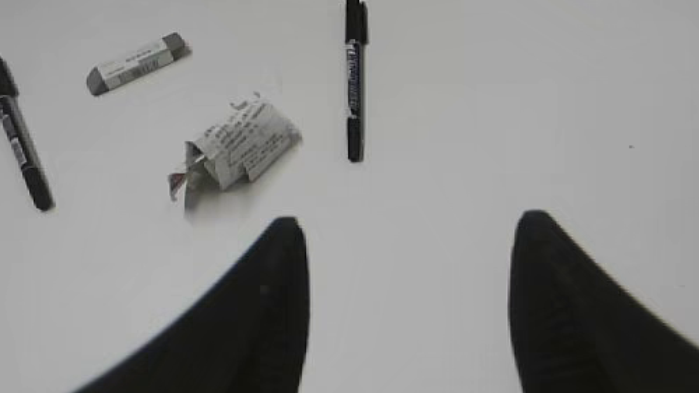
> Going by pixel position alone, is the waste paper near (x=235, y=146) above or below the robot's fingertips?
Above.
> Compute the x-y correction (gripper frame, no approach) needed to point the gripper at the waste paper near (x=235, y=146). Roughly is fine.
9 centimetres to the left, 9 centimetres down.
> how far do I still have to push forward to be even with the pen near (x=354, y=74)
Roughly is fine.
Approximately 31 centimetres.
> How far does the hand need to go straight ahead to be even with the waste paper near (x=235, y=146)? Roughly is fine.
Approximately 24 centimetres.
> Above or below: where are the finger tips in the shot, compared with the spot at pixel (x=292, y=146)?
Below.
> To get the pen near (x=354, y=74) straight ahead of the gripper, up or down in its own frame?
Down.
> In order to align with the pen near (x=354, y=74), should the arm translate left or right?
Left.
